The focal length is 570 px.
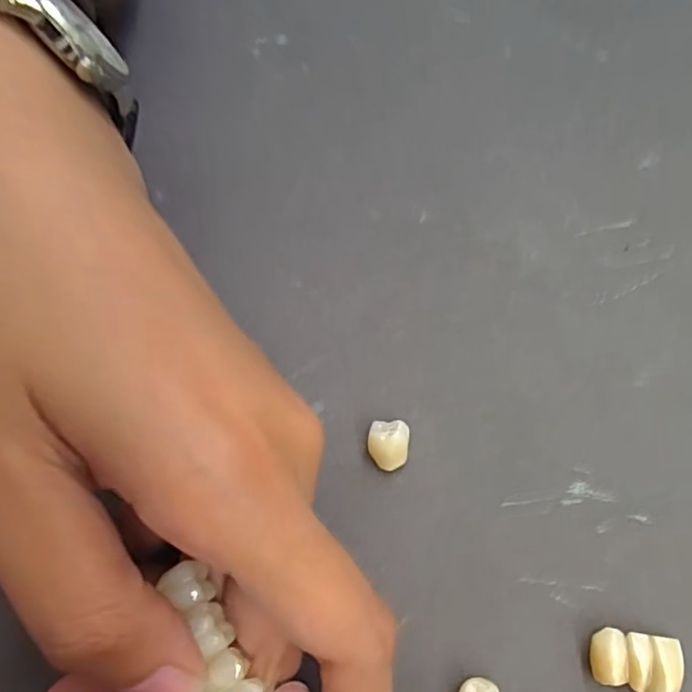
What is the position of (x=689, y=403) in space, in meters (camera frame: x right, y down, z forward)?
(0.092, 0.015, 0.138)

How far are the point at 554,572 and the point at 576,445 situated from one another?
0.03m

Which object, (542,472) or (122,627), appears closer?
(122,627)

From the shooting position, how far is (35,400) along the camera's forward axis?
0.344 ft

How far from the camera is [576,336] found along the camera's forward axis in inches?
6.04

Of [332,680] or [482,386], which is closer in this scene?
[332,680]

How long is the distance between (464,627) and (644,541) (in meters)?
0.05

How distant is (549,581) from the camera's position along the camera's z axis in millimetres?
125

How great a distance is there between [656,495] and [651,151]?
11.1 centimetres

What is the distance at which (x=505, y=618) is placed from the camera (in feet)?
0.41

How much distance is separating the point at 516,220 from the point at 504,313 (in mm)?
31

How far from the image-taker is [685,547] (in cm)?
12.1

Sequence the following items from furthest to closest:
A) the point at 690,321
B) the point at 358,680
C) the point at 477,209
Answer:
the point at 477,209, the point at 690,321, the point at 358,680

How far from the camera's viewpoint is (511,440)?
0.475 ft

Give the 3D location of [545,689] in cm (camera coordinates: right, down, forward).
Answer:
(4.6, 7.9, 11.9)

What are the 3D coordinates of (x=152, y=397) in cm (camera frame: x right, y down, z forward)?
(-3.0, 0.9, 10.2)

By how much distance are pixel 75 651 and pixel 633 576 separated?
114 millimetres

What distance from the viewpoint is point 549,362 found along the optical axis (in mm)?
151

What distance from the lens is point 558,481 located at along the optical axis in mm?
136

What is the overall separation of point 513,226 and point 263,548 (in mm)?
119

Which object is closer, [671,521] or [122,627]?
[122,627]

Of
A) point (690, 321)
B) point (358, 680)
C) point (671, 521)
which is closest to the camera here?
point (358, 680)

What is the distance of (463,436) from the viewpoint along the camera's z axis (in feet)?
0.49
